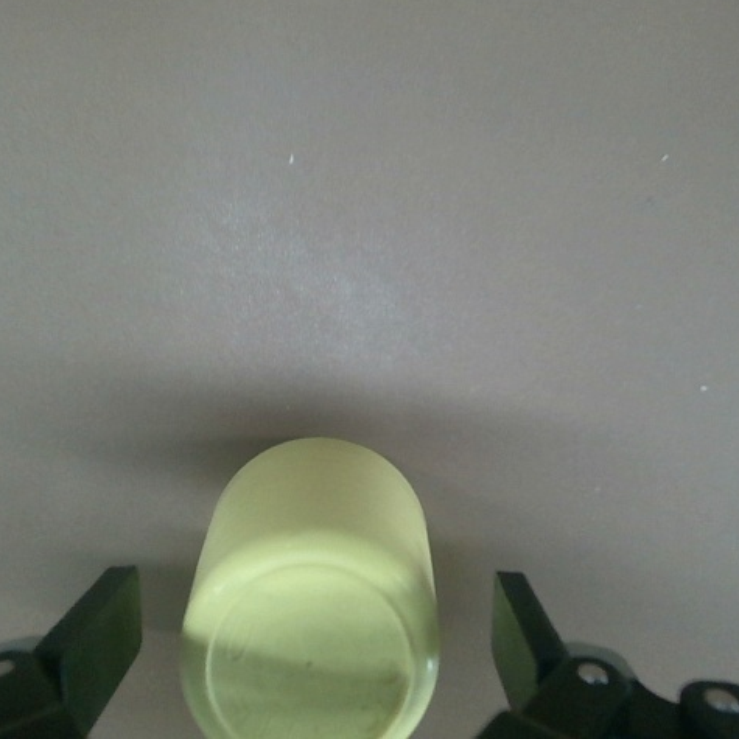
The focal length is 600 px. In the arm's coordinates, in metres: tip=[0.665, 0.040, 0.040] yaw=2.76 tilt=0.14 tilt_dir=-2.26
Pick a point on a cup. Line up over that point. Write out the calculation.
Cup: at (311, 591)
Spot straight below the gripper: (322, 587)
Gap right in the image ~ -0.002 m
Gap up in the image ~ 0.012 m
Image right, in the arm's axes = (cos(yaw), sin(yaw)) = (cos(2.76), sin(2.76)) = (-0.928, 0.372)
Image up, in the arm's axes = (-sin(yaw), cos(yaw)) = (-0.372, -0.928)
Move = gap right * image right + gap up * image up = -0.002 * (-0.928, 0.372) + 0.012 * (-0.372, -0.928) = (-0.003, -0.012) m
New position = tip + move = (0.665, 0.040) + (-0.003, -0.012) = (0.662, 0.028) m
Distance to move = sqrt((-0.003)**2 + (-0.012)**2) = 0.012 m
Lined up before moving (within 0.02 m)? 0.012 < 0.02, so yes
